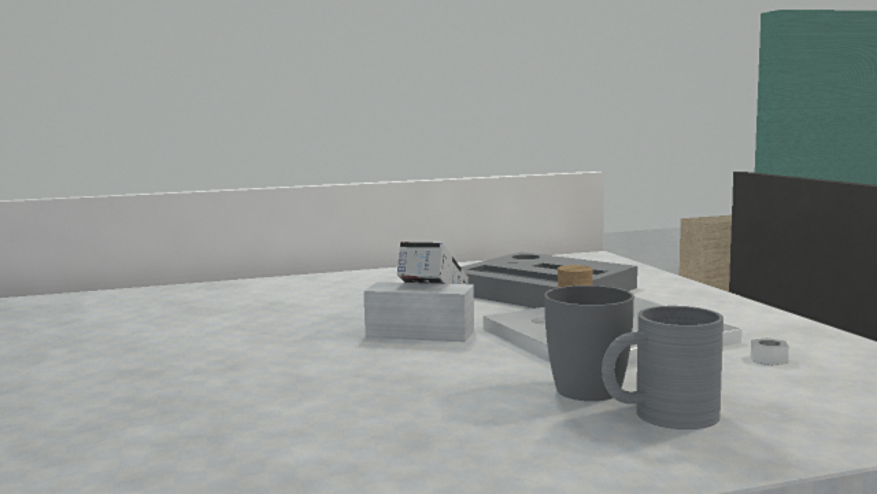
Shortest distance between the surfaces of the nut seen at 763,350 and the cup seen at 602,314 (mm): 152
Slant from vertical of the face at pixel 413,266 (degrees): 27
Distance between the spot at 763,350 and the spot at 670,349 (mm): 209
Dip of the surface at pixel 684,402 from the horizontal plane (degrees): 90
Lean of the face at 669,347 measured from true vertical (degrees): 0
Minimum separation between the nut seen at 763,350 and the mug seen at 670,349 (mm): 139
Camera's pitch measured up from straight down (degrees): 80
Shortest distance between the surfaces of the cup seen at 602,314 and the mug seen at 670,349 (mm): 16
